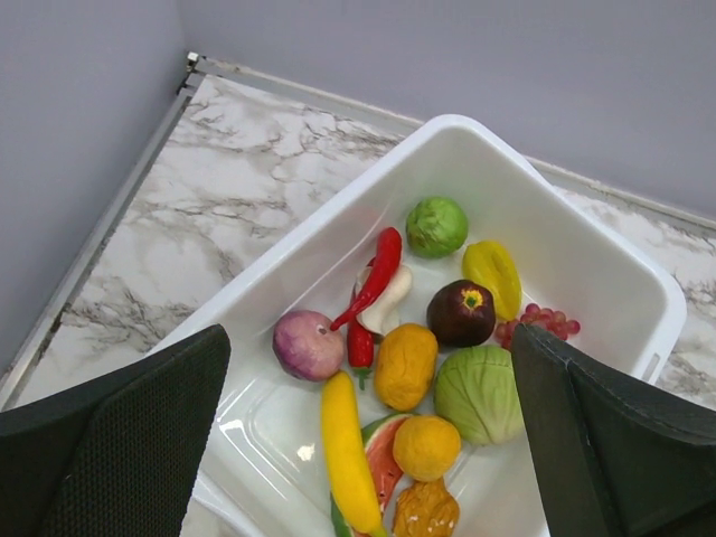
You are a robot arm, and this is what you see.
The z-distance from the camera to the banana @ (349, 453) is 41.6 centimetres.
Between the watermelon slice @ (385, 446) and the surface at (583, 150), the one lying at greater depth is the surface at (583, 150).
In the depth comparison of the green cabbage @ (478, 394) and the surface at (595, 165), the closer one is the green cabbage @ (478, 394).
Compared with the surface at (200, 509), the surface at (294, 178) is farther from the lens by 16.9 centimetres.
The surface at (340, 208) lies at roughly 43.5 centimetres from the camera.
